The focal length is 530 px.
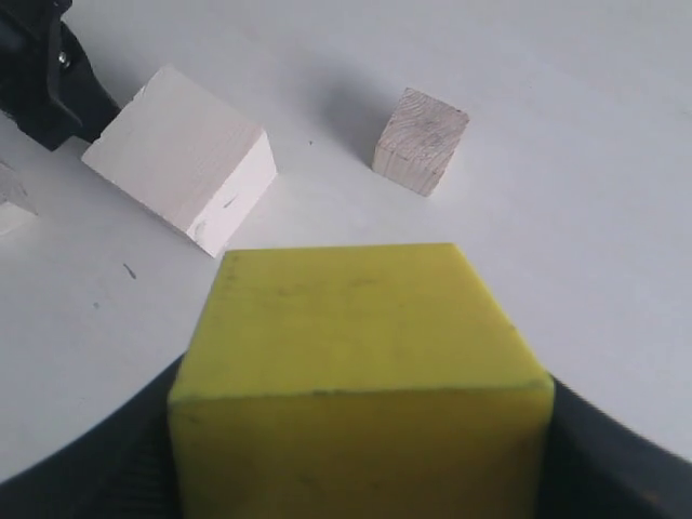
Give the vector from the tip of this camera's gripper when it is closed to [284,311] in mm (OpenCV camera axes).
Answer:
(-13, -20, -21)

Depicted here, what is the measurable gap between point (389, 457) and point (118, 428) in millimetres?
40

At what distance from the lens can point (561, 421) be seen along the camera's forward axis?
3.17 inches

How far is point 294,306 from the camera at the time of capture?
0.10 m

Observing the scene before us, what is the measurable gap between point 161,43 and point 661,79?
405 millimetres

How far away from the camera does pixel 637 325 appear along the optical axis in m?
0.39

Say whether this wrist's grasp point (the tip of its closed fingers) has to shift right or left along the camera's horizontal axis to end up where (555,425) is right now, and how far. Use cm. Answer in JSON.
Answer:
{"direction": "right", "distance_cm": 3.0}

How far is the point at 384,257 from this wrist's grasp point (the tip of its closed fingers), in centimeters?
3.0

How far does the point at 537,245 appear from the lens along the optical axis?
40.2cm

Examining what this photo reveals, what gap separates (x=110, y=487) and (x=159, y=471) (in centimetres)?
1.3

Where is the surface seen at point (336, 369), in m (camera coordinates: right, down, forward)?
(-0.001, 0.020, 0.082)

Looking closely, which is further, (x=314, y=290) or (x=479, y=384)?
(x=314, y=290)

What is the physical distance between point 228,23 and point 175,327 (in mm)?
246

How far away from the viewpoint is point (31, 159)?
40.8 cm

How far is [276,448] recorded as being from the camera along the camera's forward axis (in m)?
0.08

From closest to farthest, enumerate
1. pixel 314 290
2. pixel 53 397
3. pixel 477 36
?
1. pixel 314 290
2. pixel 53 397
3. pixel 477 36

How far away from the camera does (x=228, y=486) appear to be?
0.08m

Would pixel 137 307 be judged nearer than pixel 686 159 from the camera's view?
Yes

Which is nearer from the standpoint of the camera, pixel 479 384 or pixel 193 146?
pixel 479 384

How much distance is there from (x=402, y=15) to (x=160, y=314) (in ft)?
1.00

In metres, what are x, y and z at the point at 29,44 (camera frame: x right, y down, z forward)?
(-0.158, -0.097, 0.270)

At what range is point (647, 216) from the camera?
0.41 meters

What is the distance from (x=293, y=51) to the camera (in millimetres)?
433

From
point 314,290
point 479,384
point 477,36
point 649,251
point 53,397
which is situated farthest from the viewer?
point 477,36

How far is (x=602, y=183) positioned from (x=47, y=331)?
425 millimetres

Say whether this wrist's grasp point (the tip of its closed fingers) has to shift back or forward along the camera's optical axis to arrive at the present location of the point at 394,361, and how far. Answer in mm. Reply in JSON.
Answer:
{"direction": "back", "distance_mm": 36}

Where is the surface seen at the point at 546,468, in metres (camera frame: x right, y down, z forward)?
(0.031, 0.036, 0.083)
